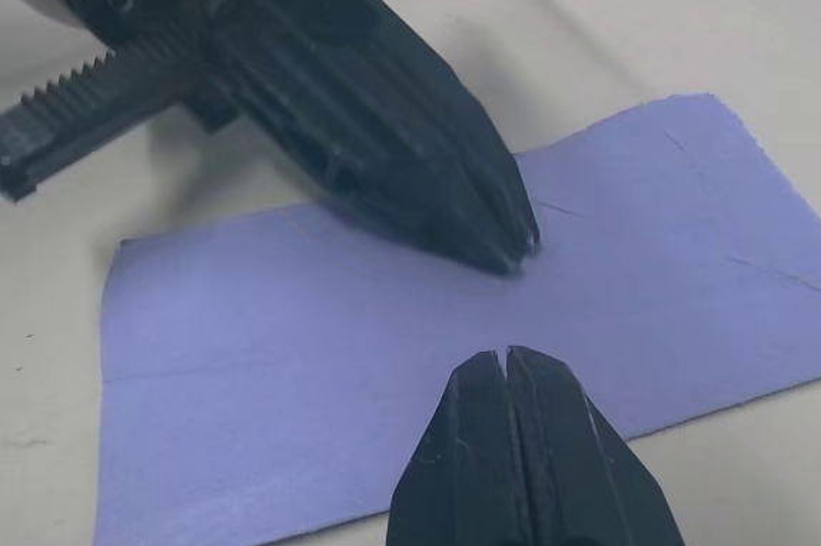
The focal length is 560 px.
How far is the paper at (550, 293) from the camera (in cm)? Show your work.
Real span ≈ 14.7 cm
Opposite edges: (103, 419), (817, 218)
Span in pixels = √((817 − 103)² + (419 − 218)²) = 742 px
Distance = focal length × real span / span in pixels = 560 × 14.7 / 742 = 11.1 cm
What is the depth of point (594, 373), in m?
0.101
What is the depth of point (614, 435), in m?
0.071
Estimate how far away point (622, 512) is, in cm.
6.1
